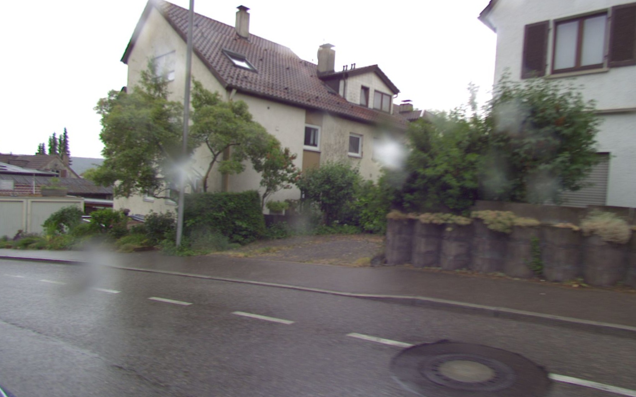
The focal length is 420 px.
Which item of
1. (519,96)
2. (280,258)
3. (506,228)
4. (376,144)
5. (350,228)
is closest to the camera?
(506,228)

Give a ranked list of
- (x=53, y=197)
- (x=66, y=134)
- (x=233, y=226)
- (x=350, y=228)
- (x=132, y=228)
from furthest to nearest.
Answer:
1. (x=66, y=134)
2. (x=53, y=197)
3. (x=132, y=228)
4. (x=350, y=228)
5. (x=233, y=226)

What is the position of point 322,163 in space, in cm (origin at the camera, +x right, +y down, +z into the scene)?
(20, -133, 1644)

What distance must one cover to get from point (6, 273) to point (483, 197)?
1128 cm

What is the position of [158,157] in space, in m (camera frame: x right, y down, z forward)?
(-4.62, -1.17, 12.40)

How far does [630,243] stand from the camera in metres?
5.70

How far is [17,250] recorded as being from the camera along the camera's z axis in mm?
16437

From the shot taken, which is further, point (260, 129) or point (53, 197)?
point (53, 197)

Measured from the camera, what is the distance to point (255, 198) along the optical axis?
13.1 metres

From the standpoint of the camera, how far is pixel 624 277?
5.63m

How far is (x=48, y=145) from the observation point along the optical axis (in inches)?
2822

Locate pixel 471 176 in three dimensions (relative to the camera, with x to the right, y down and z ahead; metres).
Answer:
(2.84, -0.40, 7.55)

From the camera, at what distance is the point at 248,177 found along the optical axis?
1641 cm

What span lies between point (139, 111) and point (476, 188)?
845 centimetres

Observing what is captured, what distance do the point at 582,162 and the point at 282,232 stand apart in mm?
9344

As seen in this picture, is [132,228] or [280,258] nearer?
[280,258]

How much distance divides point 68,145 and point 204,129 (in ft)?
218

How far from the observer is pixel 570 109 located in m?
6.58

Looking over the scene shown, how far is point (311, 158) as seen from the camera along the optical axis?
18814 mm

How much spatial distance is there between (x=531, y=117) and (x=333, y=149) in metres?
12.9

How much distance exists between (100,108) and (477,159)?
33.3 feet

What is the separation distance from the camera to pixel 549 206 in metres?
6.47
